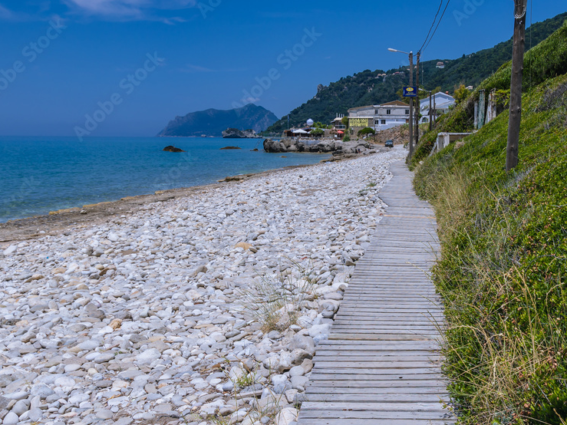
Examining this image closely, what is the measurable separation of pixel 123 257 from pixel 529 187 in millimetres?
8628

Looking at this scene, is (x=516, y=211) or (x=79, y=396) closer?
(x=79, y=396)

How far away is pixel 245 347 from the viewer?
189 inches

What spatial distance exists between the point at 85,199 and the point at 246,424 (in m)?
24.4

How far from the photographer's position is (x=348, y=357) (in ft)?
13.0

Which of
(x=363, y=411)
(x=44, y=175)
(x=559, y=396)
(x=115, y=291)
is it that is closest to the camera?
(x=559, y=396)

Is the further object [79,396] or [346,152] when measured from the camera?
[346,152]

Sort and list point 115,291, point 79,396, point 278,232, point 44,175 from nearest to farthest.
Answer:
point 79,396
point 115,291
point 278,232
point 44,175

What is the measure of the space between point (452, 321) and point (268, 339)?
207 cm

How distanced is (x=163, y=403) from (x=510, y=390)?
120 inches

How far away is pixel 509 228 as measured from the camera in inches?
184

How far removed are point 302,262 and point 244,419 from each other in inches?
171

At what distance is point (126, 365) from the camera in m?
5.00

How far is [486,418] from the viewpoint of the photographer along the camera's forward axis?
267 cm

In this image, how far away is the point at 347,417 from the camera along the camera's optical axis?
312 cm

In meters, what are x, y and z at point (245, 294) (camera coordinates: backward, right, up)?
(-6.73, -0.59, -1.32)

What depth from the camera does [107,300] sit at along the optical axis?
736 cm

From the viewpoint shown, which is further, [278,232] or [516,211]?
[278,232]

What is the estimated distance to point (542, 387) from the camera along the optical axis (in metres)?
2.53

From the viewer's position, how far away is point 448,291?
479 centimetres

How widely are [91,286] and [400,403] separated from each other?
6768mm

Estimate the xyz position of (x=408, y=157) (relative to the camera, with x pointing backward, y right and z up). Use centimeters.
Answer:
(-2835, 873, 381)

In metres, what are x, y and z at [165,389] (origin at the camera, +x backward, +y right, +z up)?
(-4.30, -1.19, -1.81)
